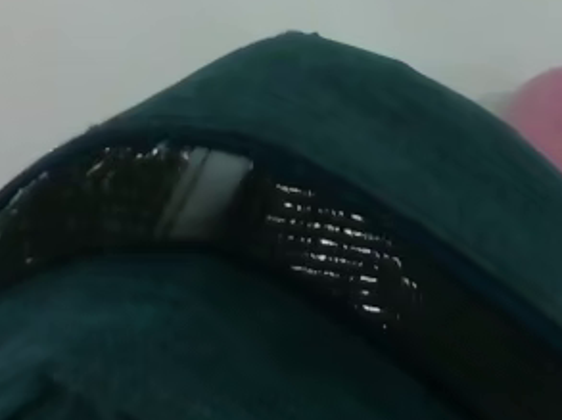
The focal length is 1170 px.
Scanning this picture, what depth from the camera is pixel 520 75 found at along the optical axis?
1.549 ft

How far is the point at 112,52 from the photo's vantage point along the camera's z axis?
1.304 ft

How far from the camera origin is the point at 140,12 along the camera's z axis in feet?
1.348

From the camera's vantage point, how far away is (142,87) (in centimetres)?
39.5

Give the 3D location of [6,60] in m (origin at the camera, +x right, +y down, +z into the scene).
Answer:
(-0.088, -0.048, 0.379)

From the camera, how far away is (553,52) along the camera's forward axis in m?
0.486

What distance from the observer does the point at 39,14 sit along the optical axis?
1.291ft

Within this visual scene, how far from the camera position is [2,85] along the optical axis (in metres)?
0.374

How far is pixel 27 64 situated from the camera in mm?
381

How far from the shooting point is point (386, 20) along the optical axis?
0.457 metres
